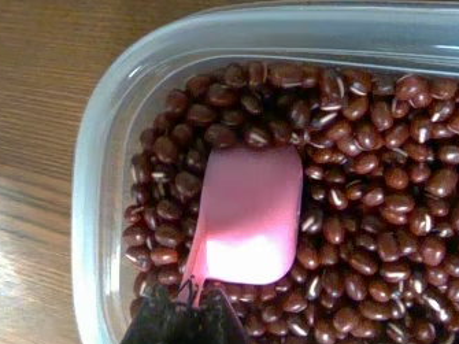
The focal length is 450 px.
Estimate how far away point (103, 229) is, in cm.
11.9
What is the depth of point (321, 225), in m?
0.125
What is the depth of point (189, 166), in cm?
12.3
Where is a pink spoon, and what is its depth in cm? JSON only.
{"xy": [243, 252], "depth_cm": 11.3}
